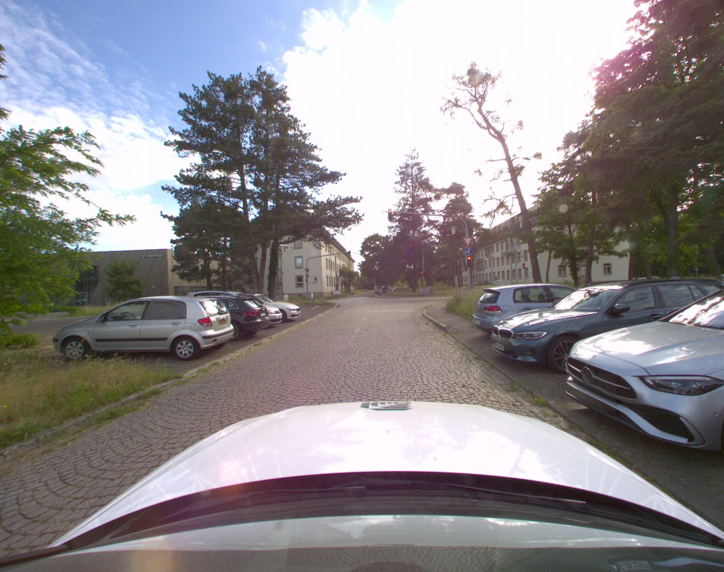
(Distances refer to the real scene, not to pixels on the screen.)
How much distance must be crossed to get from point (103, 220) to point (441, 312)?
13.8 meters

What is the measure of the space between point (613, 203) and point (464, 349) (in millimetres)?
6565

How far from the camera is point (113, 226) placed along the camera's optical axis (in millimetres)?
9713

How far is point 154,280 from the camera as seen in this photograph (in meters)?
59.0

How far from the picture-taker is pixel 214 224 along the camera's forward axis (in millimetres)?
23149

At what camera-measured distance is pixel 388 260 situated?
170 ft

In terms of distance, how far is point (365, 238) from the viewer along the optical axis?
218ft

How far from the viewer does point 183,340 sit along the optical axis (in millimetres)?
7463

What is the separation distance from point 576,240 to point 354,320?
26.5 metres

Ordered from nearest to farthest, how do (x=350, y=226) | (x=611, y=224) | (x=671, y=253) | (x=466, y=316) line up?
(x=611, y=224) < (x=466, y=316) < (x=671, y=253) < (x=350, y=226)

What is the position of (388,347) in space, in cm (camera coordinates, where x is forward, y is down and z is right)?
(767, 152, 68)

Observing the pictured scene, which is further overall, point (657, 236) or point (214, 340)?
point (657, 236)

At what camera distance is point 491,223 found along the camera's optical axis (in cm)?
2619

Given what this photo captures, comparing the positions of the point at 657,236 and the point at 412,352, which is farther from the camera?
the point at 657,236

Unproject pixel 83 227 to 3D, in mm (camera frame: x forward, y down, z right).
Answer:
(9168, -1607, -7772)

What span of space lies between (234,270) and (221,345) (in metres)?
53.0

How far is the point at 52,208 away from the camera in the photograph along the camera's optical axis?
34.6ft

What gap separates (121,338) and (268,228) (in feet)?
70.4

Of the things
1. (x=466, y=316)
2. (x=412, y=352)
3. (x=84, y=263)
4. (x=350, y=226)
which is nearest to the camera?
(x=412, y=352)

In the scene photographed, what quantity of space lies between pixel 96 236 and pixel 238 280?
130ft

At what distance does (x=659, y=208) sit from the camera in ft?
61.2

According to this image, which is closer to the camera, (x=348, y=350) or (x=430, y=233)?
(x=348, y=350)

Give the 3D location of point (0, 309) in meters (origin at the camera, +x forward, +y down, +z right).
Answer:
(8.17, 0.58, -8.85)
